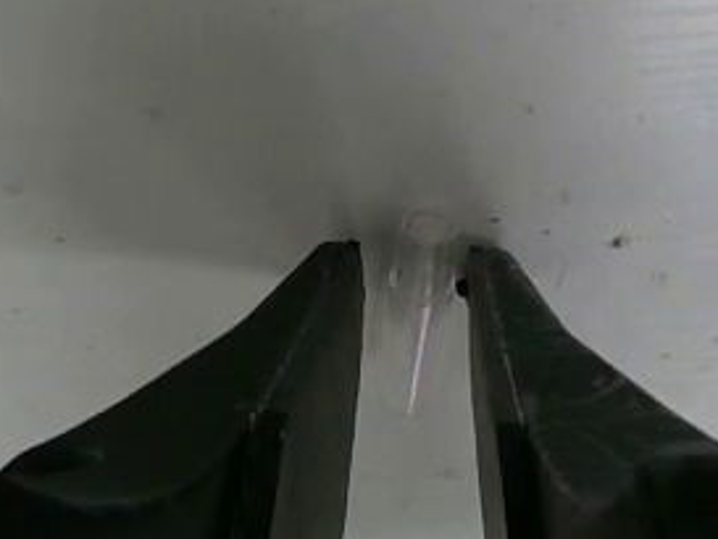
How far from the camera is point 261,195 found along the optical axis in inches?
5.80

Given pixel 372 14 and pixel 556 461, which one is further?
pixel 372 14

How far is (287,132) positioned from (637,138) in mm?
47

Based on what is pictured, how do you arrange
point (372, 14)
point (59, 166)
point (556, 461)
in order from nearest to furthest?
point (556, 461), point (372, 14), point (59, 166)

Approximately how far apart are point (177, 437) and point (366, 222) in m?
0.07

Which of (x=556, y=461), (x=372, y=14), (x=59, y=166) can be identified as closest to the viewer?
(x=556, y=461)

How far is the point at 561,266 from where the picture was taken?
0.486 ft

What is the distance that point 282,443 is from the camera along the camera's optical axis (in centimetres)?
8.2

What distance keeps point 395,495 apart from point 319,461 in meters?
0.09

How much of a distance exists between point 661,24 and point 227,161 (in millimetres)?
62

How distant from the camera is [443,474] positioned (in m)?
0.18

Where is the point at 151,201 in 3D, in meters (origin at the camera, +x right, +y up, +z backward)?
(-0.030, 0.010, -0.151)

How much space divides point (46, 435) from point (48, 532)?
150 millimetres

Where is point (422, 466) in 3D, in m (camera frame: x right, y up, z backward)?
(0.011, -0.033, -0.181)

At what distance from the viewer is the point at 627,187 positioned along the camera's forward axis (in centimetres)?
13.8

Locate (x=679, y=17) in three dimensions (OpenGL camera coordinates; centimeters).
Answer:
(3.9, 3.1, -12.1)

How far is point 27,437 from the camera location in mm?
189

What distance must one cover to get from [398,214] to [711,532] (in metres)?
0.12

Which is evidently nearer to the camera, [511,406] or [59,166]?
[511,406]

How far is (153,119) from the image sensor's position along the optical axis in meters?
0.14

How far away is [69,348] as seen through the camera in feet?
0.57

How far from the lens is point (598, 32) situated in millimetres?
124
